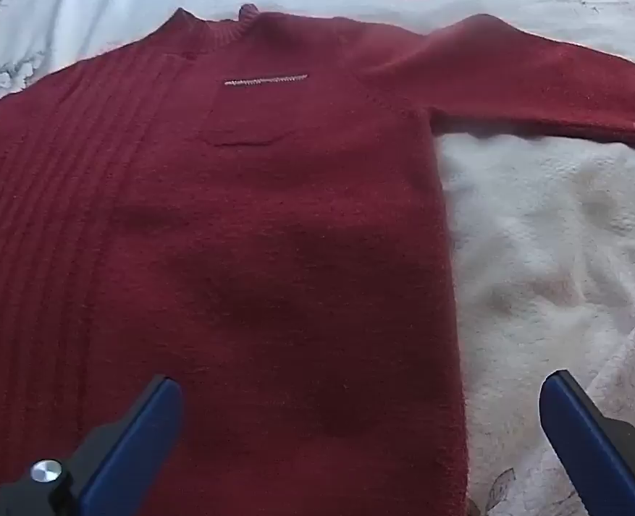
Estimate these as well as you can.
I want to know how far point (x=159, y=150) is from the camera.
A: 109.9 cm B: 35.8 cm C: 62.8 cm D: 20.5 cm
B
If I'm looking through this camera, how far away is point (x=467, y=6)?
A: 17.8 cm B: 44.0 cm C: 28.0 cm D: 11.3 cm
B
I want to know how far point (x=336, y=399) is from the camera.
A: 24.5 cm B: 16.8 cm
A
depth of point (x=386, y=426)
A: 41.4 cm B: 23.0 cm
B
